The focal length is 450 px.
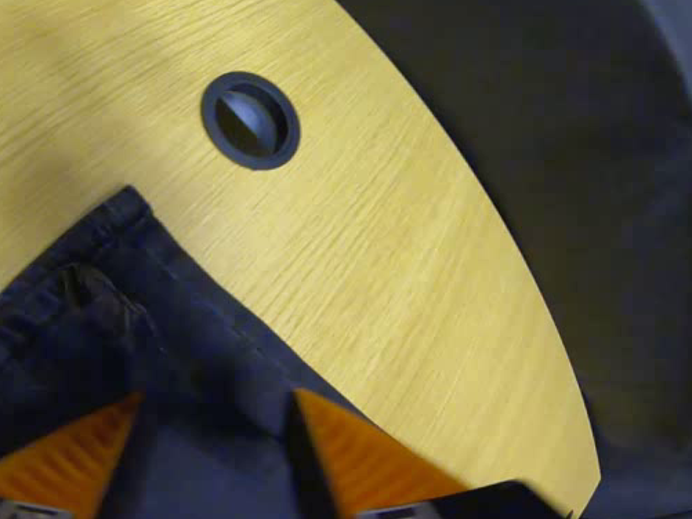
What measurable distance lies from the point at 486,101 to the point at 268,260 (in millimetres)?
256

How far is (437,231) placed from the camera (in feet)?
1.113

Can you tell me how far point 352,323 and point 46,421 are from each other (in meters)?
0.173

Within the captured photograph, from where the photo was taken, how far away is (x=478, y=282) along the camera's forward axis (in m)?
0.374

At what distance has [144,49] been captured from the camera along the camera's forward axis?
0.621ft

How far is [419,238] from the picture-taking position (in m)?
0.319

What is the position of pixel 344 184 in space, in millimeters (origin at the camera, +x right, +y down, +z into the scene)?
(0, -53, 275)

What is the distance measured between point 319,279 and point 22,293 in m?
0.153

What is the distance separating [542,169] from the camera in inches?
15.01

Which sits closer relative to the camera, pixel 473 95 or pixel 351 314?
pixel 351 314

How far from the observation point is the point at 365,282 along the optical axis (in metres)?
0.270

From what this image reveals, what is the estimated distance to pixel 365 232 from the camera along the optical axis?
0.278 m

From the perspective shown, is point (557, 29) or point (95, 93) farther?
point (557, 29)

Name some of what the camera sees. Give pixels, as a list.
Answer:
- round cable grommet (249, 120)
- dark jeans (95, 340)

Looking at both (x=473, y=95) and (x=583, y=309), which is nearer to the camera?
(x=473, y=95)

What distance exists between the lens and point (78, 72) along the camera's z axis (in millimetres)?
163

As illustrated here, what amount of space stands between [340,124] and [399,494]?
25.9cm

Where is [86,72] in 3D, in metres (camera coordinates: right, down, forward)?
(-0.119, -0.102, 0.166)
